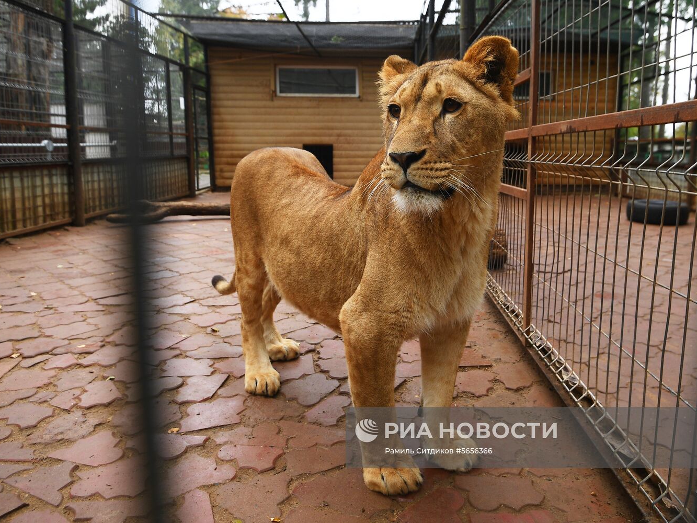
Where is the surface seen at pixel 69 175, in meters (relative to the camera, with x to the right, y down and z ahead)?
(-4.83, -1.49, 9.52)

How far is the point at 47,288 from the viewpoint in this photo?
570 centimetres

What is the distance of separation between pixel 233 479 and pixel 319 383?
1.14 meters

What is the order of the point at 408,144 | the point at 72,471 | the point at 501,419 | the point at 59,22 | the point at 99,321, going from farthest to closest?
the point at 59,22 > the point at 99,321 > the point at 501,419 > the point at 72,471 > the point at 408,144

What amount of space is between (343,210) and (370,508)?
146 centimetres

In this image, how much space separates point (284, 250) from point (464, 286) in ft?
3.81

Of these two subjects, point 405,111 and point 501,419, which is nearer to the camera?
point 405,111

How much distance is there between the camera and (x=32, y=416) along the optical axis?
3.16 meters

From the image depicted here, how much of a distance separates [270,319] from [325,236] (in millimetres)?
1286

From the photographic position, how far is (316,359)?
408 centimetres

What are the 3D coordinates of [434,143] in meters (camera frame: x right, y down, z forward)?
(0.35, -0.47, 2.20)

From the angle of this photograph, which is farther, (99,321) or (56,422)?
(99,321)

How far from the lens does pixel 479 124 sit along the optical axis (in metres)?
2.32

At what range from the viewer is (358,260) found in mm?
2772

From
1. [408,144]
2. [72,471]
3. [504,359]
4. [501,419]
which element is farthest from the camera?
[504,359]

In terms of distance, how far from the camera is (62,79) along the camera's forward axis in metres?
9.21

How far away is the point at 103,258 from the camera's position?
7.11m

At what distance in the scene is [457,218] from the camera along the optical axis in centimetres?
240

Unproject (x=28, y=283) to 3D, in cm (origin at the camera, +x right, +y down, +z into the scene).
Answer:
(-343, 23, 589)

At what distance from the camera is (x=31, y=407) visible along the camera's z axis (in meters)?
3.26

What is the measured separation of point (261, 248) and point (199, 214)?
4.48 m

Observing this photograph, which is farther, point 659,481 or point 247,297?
point 247,297

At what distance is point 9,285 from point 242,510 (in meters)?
4.63
